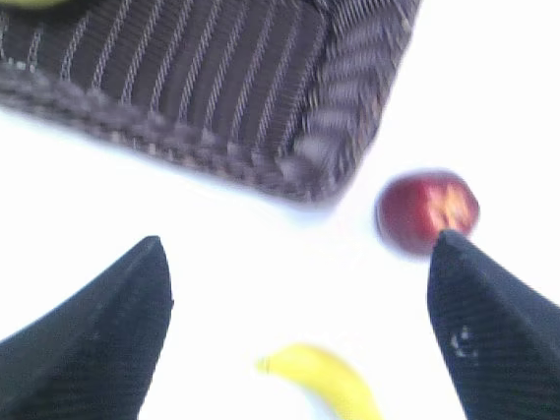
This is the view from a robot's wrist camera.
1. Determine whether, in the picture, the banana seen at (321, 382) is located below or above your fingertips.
below
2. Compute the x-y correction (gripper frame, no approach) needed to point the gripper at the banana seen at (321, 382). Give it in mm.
right: 16 mm, then down: 219 mm
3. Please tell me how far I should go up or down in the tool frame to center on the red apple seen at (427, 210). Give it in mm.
down: 85 mm
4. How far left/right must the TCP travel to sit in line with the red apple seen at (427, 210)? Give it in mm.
right: 87 mm
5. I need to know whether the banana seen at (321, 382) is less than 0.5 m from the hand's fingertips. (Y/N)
Y
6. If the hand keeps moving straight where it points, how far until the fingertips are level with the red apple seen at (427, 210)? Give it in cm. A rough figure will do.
18 cm
